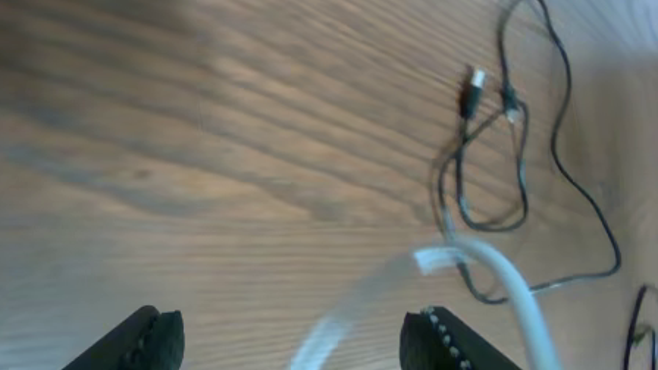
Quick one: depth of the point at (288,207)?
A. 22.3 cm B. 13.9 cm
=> A
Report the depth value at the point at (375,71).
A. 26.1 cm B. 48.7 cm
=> A
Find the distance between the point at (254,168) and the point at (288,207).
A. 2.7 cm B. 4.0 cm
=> A
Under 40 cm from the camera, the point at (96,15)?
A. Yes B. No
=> A
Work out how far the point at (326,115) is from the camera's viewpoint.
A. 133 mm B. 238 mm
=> B
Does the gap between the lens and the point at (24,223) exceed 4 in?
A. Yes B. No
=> A
